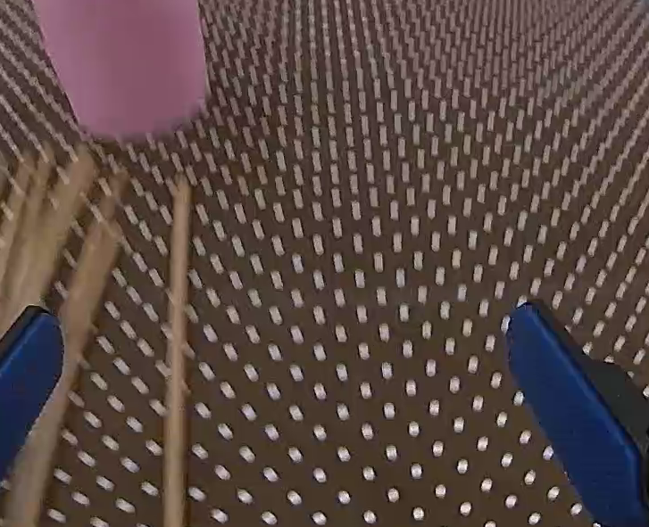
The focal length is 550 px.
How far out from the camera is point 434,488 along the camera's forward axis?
185mm

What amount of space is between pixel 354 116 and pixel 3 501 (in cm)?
24.4

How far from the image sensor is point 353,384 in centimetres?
20.5

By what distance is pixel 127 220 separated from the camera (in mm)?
240

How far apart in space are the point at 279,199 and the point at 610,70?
0.756ft

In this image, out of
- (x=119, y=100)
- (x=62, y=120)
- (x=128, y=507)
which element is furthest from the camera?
(x=62, y=120)

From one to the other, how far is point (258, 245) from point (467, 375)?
0.10 m

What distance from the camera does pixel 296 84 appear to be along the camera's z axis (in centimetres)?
29.1

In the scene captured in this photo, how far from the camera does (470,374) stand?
207 mm

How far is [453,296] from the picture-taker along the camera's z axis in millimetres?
225

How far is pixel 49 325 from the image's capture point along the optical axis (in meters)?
0.10

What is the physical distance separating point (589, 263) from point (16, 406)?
0.23m

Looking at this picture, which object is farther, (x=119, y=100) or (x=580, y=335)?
(x=119, y=100)

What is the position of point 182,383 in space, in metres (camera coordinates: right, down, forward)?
(-0.053, 0.047, 0.203)

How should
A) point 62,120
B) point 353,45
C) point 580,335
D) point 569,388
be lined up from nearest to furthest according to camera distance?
point 569,388 → point 580,335 → point 62,120 → point 353,45

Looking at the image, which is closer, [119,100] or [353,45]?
[119,100]

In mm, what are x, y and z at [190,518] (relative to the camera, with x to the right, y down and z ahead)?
(-44, 92, 176)

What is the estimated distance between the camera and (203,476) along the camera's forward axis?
7.27 inches

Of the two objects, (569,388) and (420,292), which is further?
(420,292)

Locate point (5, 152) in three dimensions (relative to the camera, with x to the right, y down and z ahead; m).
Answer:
(-0.174, -0.054, 0.261)

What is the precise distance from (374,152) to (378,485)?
0.16m

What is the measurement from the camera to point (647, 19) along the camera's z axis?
0.34m

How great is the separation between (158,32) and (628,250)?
24.5cm
